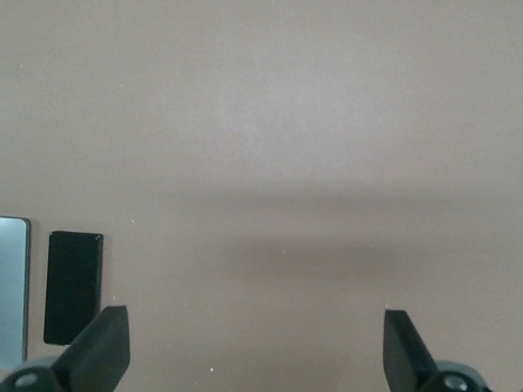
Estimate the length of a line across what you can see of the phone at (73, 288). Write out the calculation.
Real span ≈ 7.7 cm
Opposite edges: (47, 287), (101, 290)
Span in the image = √((101 - 47)² + (290 - 287)²) = 54 px
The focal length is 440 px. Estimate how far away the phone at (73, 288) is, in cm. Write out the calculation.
Distance from the camera = focal length · real span / span in the image = 440 · 7.7 / 54 = 62.7 cm
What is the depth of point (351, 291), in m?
0.591
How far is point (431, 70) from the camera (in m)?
0.579
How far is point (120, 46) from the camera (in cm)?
58.7
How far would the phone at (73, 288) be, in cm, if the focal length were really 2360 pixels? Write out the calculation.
Distance from the camera = focal length · real span / span in the image = 2360 · 7.7 / 54 = 336.5 cm
